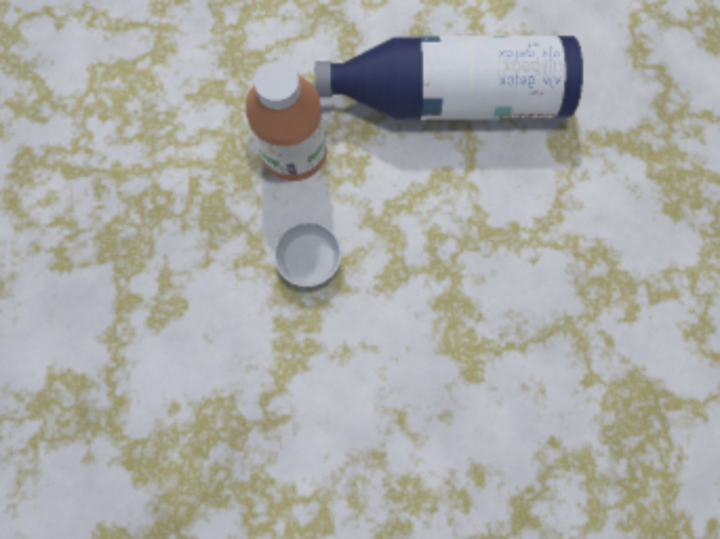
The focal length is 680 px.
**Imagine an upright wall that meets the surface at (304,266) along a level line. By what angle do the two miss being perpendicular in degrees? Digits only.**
1

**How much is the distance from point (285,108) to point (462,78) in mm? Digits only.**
147

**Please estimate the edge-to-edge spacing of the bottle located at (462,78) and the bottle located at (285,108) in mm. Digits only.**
12

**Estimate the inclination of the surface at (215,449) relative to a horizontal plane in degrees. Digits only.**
0

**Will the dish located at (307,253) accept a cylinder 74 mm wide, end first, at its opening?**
No.

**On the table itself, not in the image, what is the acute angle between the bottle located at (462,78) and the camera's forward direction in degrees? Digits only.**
88

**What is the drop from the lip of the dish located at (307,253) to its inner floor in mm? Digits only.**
14

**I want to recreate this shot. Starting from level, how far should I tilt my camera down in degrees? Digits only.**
76

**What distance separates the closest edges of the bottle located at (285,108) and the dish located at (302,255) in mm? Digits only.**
43

